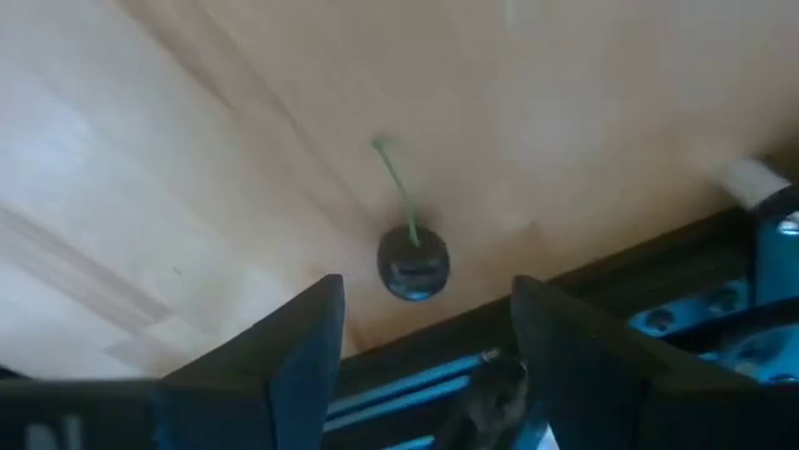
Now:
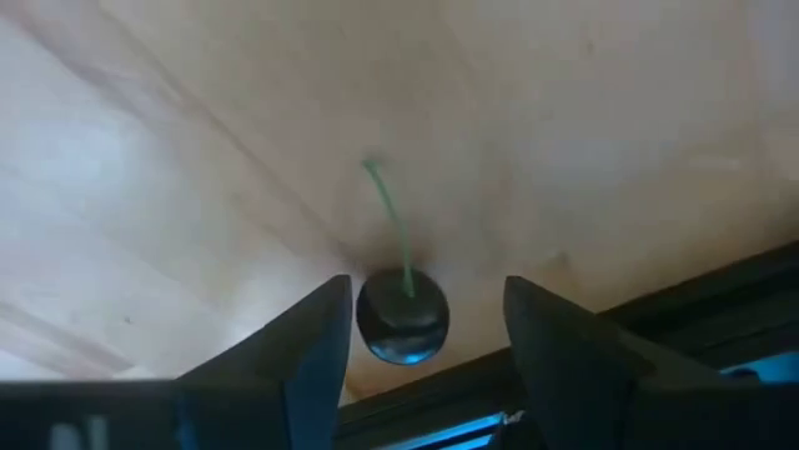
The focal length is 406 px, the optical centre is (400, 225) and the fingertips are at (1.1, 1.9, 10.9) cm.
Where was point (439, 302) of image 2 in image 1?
[441, 250]
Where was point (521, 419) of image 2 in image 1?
[497, 355]
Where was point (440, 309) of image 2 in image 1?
[442, 255]
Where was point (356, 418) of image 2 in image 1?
[359, 363]
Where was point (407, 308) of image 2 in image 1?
[414, 255]
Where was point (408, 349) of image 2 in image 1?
[417, 286]
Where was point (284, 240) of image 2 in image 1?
[319, 205]
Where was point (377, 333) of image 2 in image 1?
[392, 274]
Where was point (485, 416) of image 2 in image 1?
[469, 356]
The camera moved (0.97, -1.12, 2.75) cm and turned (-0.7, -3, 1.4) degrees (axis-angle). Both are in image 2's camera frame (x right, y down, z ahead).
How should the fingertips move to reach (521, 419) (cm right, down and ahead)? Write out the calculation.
In image 1: (497, 355)
Lens distortion: small
Without the rotation = (497, 355) rotated by (0.7, 3, -1.4) degrees = (522, 349)
Shift in y = 349 - 419 = -70 px
Pixels from centre = 349 - 225 = 124 px
Depth = (focal length * move down - pixels from centre * move ahead) / shift = (406 * (-1.12) - 124 * 2.75) / (-70) = (-454.72 - 341) / (-70) = -795.72 / (-70) = 11.4 cm
Right of the camera = (x - centre x) * depth / focal length = (521 - 400) * 11.4 / 406 = 3.4 cm
Down from the camera = (y - centre y) * depth / focal length = (419 - 225) * 11.4 / 406 = 5.4 cm
From the fingertips = (right, down, depth) - fingertips = (3.4, 5.4, 11.4) - (1.1, 1.9, 10.9) = (2.3, 3.5, 0.5) cm
Between the fingers? no
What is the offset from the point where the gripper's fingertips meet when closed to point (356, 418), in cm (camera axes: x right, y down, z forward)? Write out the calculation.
In image 1: (359, 363)
Lens distortion: small
Without the rotation = (359, 363) rotated by (0.7, 3, -1.4) degrees = (384, 358)
Shift in y = 358 - 418 = -60 px
Pixels from centre = 358 - 225 = 133 px
Depth = (focal length * move down - pixels from centre * move ahead) / shift = (406 * (-1.12) - 133 * 2.75) / (-60) = (-454.72 - 365.75) / (-60) = -820.47 / (-60) = 13.7 cm
Right of the camera = (x - centre x) * depth / focal length = (356 - 400) * 13.7 / 406 = -1.5 cm
Down from the camera = (y - centre y) * depth / focal length = (418 - 225) * 13.7 / 406 = 6.5 cm
From the fingertips = (right, down, depth) - fingertips = (-1.5, 6.5, 13.7) - (1.1, 1.9, 10.9) = (-2.6, 4.6, 2.8) cm
Between the fingers? no
